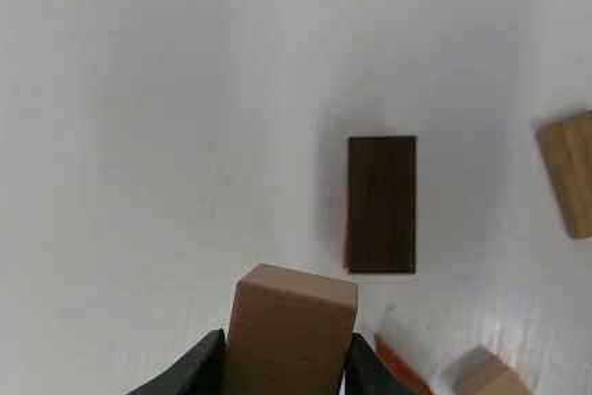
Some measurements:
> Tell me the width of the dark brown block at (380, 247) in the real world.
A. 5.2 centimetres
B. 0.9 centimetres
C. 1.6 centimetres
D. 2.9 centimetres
D
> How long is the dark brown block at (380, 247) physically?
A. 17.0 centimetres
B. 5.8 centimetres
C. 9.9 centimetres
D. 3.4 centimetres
B
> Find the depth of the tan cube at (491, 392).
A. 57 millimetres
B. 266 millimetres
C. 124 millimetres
B
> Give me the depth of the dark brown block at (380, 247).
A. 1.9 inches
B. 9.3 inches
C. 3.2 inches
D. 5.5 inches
B
